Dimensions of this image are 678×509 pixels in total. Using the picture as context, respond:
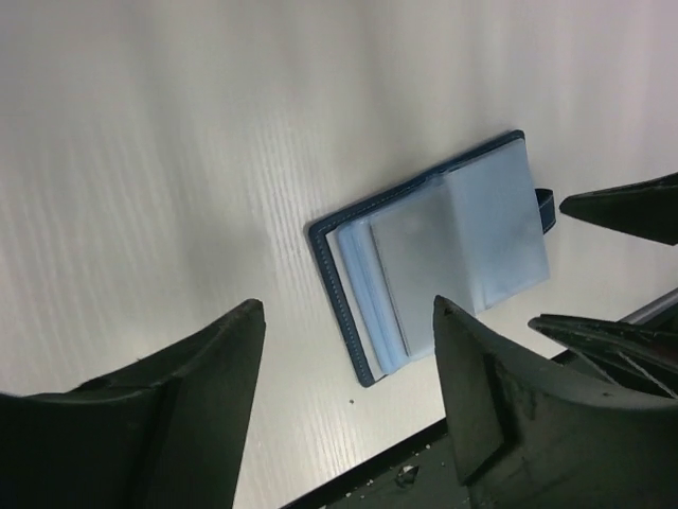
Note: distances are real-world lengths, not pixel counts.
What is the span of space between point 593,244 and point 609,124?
9.4cm

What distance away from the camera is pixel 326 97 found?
196 mm

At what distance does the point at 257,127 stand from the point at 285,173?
2.4 centimetres

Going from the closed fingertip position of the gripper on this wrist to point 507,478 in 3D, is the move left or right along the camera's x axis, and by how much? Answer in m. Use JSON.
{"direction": "right", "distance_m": 0.030}

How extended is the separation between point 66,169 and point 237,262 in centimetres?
7.5

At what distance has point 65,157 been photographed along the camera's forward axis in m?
0.15

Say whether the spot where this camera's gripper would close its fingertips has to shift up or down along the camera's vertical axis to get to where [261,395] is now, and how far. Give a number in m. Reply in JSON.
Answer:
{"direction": "down", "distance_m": 0.052}

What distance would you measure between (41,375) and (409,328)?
0.18 m

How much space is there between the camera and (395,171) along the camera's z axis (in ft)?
0.73

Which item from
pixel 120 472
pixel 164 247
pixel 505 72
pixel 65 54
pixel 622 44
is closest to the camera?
pixel 120 472

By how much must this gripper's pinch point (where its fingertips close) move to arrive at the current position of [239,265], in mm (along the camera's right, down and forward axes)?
(-49, -14, 42)

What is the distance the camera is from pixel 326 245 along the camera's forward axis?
208 millimetres

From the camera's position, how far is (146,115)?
160 mm

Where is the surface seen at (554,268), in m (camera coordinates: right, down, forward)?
(0.161, 0.010, 0.315)

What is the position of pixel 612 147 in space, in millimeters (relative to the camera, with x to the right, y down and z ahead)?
(211, -84, 322)

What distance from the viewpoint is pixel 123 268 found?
0.548 ft

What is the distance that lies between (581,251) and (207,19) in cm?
30.8

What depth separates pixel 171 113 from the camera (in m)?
0.17

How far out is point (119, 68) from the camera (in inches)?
6.02

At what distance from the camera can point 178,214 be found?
0.17 metres

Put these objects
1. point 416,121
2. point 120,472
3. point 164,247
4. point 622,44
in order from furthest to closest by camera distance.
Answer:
point 622,44 → point 416,121 → point 164,247 → point 120,472

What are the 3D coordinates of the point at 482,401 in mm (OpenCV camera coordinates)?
(31, 33, 93)

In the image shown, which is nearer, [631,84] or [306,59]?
[306,59]

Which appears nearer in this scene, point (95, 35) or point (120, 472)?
point (120, 472)

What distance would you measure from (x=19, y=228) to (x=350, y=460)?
0.21 m

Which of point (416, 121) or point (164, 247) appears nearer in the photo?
point (164, 247)

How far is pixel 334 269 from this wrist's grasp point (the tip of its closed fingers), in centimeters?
6.6
